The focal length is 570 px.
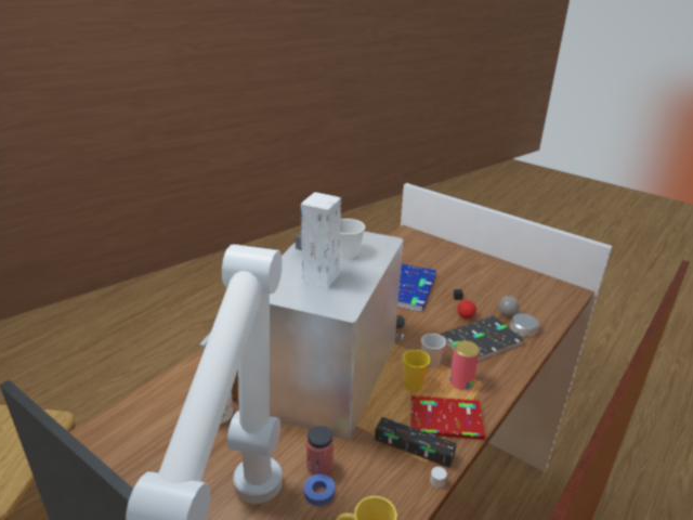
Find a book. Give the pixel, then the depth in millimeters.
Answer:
(485,337), 1709 millimeters

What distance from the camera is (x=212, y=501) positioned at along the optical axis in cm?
122.6

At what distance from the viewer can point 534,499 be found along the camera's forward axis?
232.0cm

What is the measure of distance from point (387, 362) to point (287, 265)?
0.445 metres

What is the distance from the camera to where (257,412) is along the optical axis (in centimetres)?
113.1

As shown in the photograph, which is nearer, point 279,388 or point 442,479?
point 442,479

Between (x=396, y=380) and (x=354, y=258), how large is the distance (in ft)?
1.236

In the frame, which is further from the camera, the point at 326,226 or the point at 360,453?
the point at 360,453

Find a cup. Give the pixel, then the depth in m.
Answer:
(415, 374), 1.486 m

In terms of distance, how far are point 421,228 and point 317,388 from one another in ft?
3.828

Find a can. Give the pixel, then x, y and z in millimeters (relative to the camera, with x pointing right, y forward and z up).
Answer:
(463, 365), at (309, 1489, -277)

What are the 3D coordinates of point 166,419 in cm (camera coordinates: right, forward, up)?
(-44.6, 142.5, -39.6)

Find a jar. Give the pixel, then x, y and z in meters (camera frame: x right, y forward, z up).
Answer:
(319, 450), at (-0.057, 1.243, -0.414)

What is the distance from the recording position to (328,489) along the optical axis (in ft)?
4.049

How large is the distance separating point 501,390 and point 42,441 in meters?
1.101

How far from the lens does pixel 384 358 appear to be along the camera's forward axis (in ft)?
5.263

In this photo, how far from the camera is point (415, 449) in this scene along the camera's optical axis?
4.364ft

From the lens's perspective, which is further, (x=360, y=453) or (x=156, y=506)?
(x=360, y=453)

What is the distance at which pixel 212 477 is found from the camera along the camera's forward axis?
4.197ft

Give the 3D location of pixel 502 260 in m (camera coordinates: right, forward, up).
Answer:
(0.596, 2.155, -0.002)

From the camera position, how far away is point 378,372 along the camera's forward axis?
1.553m
